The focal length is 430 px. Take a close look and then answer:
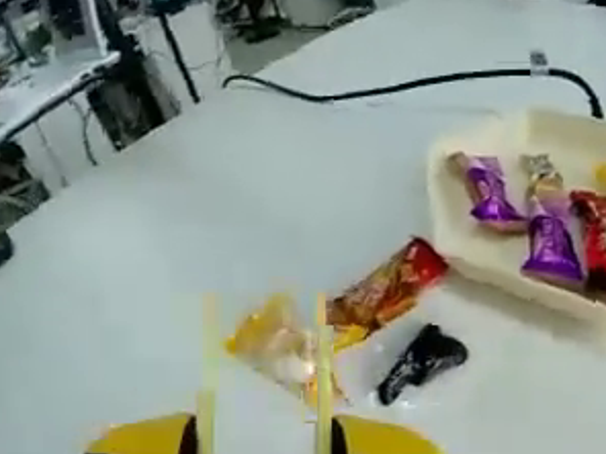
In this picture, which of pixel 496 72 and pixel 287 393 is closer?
pixel 287 393

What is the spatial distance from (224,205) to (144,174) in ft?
0.54

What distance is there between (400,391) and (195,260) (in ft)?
0.65

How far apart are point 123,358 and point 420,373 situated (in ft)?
0.64

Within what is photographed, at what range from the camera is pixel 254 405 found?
0.729 feet

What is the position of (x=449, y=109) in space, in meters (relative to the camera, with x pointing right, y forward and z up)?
(0.155, 0.423, 0.122)

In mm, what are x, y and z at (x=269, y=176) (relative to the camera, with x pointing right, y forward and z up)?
(-32, 407, 48)

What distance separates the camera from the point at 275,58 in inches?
130.82

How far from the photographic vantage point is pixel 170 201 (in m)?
0.42

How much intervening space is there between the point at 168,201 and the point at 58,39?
1.863 ft

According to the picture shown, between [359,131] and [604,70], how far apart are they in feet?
1.11

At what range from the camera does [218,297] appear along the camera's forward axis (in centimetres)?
29.7

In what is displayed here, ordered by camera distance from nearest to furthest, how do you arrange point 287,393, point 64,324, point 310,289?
point 287,393, point 310,289, point 64,324

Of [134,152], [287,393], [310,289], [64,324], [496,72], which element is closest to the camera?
[287,393]

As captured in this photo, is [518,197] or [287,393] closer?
[287,393]

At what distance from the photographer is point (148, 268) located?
343 mm

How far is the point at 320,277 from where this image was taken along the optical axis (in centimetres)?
28.8

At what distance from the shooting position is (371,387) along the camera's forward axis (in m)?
0.21

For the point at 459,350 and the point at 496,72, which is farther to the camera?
the point at 496,72

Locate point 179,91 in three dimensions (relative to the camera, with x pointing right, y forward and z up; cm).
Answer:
(-60.3, 199.3, 67.5)

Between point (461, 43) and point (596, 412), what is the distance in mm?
556

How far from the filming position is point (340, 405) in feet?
0.69

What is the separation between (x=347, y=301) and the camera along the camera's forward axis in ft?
0.83
